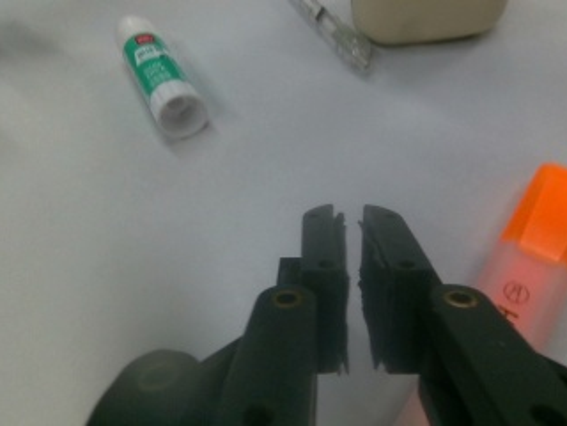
Q: Quick one: pixel (9,125) nearer the lens than pixel (211,295)? Write 1 for yes and 0 for no.
A: 0
Q: distance camera pixel (217,52)
Use a full sentence.
A: From where the picture was taken, pixel (217,52) is about 0.243 meters away.
Q: distance from camera to pixel (307,341)? Use a full sentence.
A: The estimated depth of pixel (307,341) from the camera is 0.058 meters.
Q: Which one is less deep in the scene, pixel (61,57) or pixel (452,306)? Use a full sentence.
A: In this photo, of pixel (61,57) and pixel (452,306), the one closer to the camera is pixel (452,306).
Q: depth of pixel (309,236)
Use a full sentence.
A: By my estimate, pixel (309,236) is 0.086 meters from the camera.
